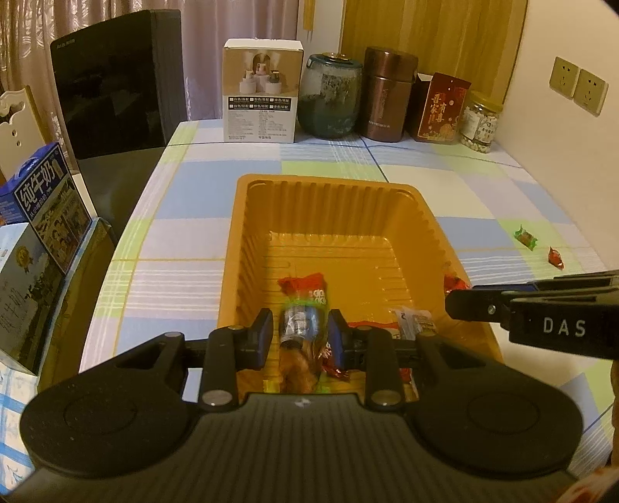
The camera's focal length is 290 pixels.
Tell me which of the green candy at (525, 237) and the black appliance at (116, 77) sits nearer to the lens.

The green candy is the nearer one.

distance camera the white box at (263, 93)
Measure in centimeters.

Somewhere near 44.2 cm.

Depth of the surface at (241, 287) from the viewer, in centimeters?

Depth: 21.1 cm.

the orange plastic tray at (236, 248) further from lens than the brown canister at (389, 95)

No

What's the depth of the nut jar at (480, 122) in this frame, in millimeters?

Maybe 553 mm.

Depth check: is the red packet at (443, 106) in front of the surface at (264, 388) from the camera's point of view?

No

